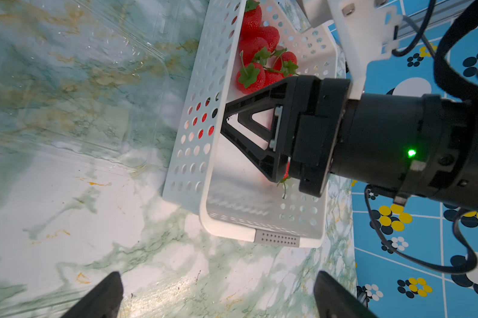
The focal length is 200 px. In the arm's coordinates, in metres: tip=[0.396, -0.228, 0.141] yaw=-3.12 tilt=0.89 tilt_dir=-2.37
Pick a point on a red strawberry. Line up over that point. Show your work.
Red strawberry: at (250, 45)
Spot straight below the gripper: (125, 237)
Offset right in the picture: about 0.141 m
Offset up in the picture: about 0.219 m
Picture right, in the arm's axes = (cos(yaw), sin(yaw)) = (cos(-3.12), sin(-3.12)) = (-1.000, -0.022)
Picture up, in the arm's axes = (-sin(yaw), cos(yaw)) = (0.022, -1.000)
Move = offset right * picture right + offset up * picture up = 0.141 * (-1.000, -0.022) + 0.219 * (0.022, -1.000) = (-0.136, -0.222) m
New position = tip + move = (0.396, -0.228) + (-0.136, -0.222) = (0.260, -0.450) m
Length of the move = sqrt((-0.136)^2 + (-0.222)^2) = 0.260 m
Lined up to begin with (within 0.02 m)? 0.260 >= 0.02, so no
